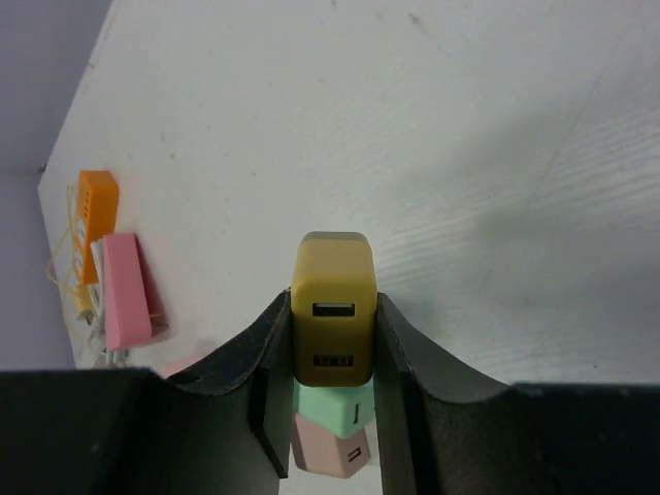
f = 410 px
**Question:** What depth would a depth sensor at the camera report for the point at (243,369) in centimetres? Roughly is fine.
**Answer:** 8 cm

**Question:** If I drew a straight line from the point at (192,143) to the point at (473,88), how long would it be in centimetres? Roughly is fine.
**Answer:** 26 cm

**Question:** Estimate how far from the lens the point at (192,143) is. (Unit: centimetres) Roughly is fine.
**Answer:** 36 cm

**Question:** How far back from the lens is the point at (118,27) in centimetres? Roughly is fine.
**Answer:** 44 cm

